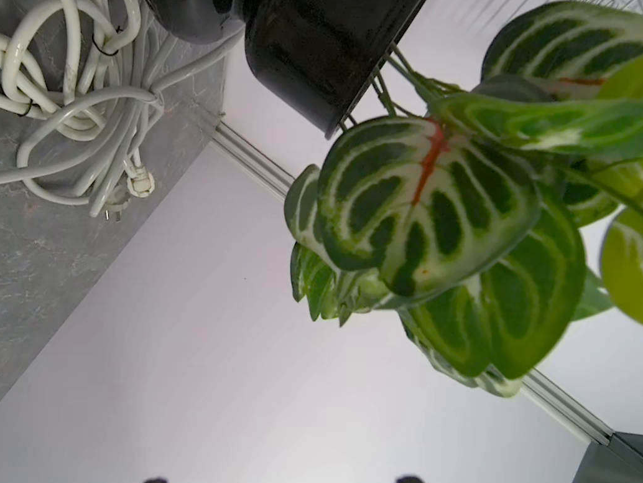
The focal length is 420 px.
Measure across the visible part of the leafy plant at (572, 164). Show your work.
Physical size ≈ 9.6 cm
Edge pixels: (544, 5), (599, 312)
Size in pixels = √((599 - 544)² + (312 - 5)²) = 312 px
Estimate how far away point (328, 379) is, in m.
0.764
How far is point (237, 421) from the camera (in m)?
0.718
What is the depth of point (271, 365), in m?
0.747
